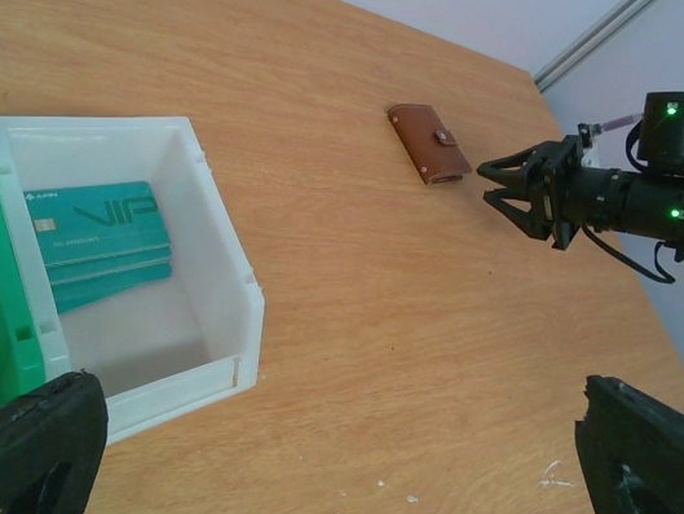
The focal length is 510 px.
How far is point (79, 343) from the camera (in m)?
0.312
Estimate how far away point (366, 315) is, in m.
0.445
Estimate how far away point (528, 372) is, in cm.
52.1
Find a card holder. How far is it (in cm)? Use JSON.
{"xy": [432, 146], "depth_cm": 60.0}
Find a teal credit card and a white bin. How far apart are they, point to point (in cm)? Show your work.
Teal credit card: at (92, 222), depth ≈ 33.8 cm
White bin: at (170, 345), depth ≈ 34.1 cm
Difference in the image plane ≈ 9.7 cm
Depth difference = 34.1 - 33.8 = 0.3 cm
Distance = √(difference in the image plane² + depth difference²) = √(9.7² + 0.3²) = 9.7 cm
